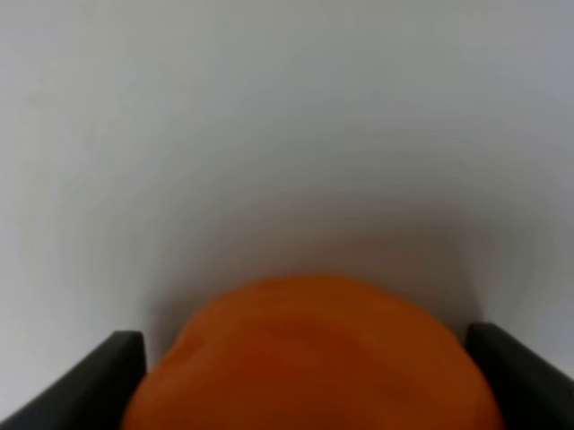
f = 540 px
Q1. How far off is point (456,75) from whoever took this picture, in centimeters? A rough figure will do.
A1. 11 centimeters

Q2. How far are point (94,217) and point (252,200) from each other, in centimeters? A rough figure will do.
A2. 4 centimeters

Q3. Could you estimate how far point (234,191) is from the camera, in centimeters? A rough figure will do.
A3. 12 centimeters

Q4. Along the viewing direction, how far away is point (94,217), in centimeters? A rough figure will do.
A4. 13 centimeters

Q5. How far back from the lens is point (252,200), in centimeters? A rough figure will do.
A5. 12 centimeters

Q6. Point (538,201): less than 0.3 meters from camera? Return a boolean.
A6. True

